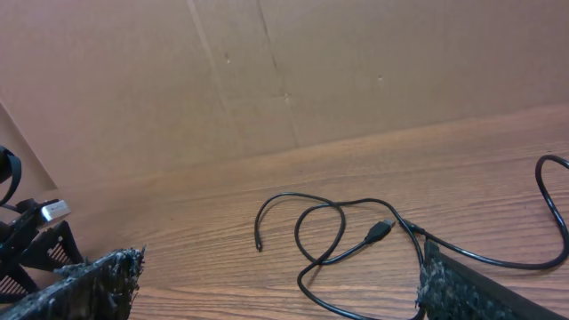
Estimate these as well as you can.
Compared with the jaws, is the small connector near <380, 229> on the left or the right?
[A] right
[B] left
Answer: A
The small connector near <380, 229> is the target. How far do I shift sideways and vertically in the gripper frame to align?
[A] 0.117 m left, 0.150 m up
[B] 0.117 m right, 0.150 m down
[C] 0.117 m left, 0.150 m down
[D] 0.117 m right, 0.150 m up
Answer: B
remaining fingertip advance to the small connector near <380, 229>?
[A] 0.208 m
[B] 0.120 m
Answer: A
